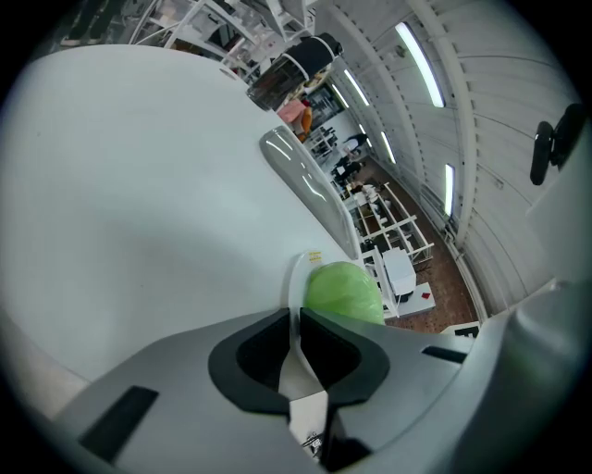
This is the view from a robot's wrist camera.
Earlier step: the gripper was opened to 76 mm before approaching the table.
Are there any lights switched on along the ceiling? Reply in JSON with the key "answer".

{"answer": "yes"}

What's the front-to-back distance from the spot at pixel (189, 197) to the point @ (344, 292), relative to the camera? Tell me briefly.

Around 0.03m, I think.

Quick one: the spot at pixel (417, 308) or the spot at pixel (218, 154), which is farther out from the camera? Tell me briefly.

My answer is the spot at pixel (417, 308).

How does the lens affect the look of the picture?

Fisheye distortion with dark corners

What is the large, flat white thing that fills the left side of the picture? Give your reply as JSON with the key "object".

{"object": "white tabletop"}

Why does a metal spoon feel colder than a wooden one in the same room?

Metal conducts heat away from your hand faster than wood does.

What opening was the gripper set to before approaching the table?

76 mm

